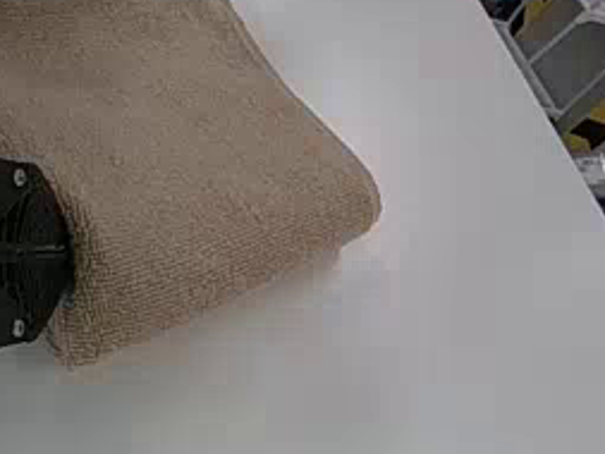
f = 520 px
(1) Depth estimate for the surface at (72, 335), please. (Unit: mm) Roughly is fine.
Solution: 192
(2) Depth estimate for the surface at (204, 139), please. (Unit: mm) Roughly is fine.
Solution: 264
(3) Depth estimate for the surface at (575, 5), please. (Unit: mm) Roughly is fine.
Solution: 2255
